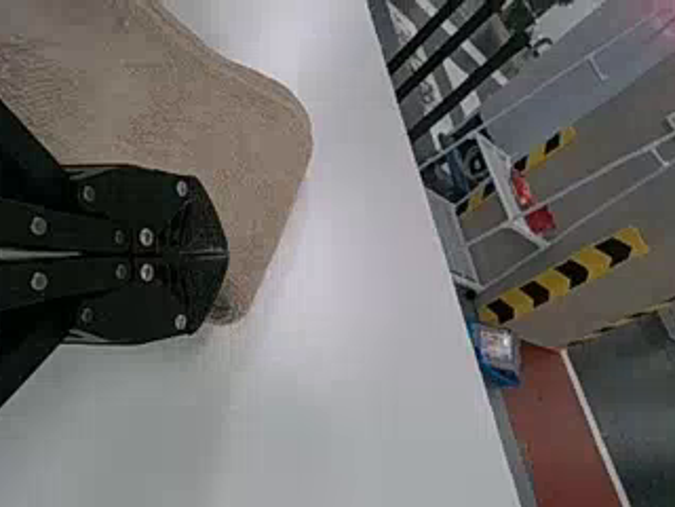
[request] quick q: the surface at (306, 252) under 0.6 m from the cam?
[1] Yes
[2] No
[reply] 1
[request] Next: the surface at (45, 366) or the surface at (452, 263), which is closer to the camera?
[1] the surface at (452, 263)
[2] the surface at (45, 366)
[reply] 2
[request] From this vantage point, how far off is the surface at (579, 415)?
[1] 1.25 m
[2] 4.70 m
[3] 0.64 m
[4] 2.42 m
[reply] 4
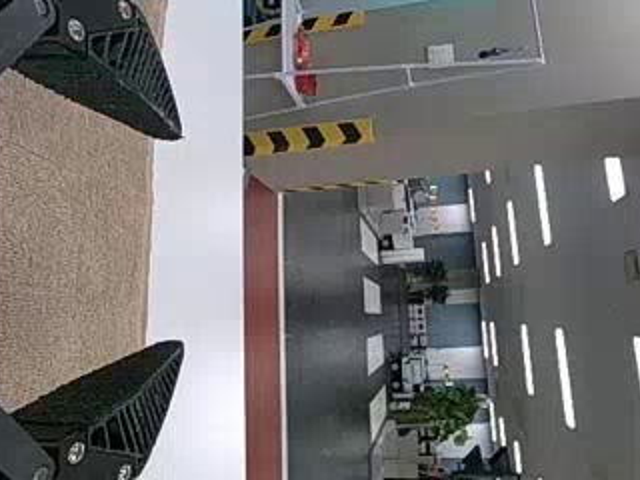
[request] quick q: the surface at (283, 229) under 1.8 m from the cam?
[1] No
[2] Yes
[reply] 1
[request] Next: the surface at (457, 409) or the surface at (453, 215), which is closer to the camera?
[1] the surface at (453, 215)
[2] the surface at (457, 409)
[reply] 2
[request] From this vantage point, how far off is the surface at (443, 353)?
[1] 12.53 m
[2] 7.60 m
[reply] 1
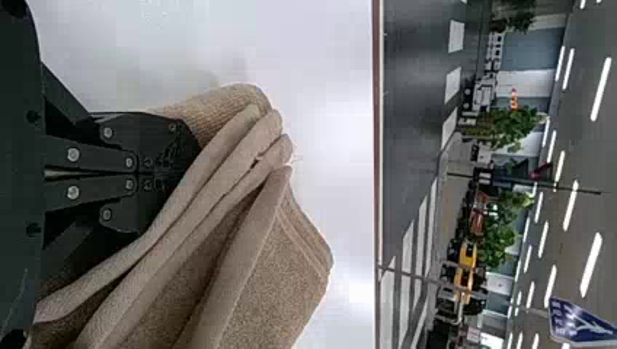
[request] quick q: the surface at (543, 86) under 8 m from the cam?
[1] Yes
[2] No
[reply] 2
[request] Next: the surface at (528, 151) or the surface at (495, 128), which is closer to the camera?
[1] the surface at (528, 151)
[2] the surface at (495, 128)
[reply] 2
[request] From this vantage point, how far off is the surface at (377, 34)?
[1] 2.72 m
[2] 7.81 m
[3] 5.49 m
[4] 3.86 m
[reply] 1
